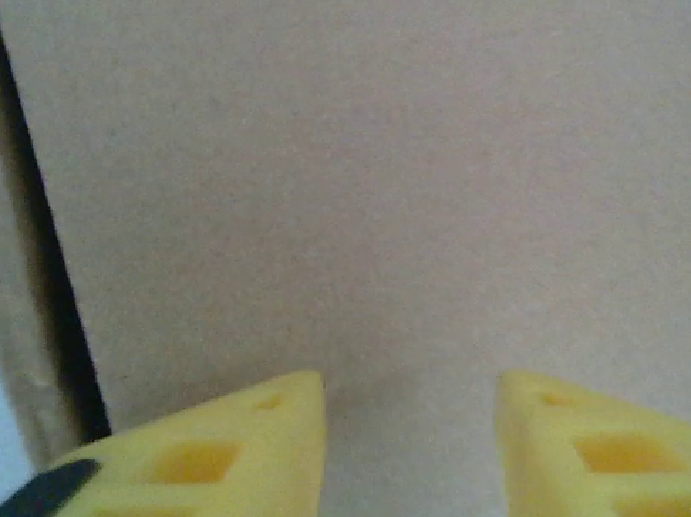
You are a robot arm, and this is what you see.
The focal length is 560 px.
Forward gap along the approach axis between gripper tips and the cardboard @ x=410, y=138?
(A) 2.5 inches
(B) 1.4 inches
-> A
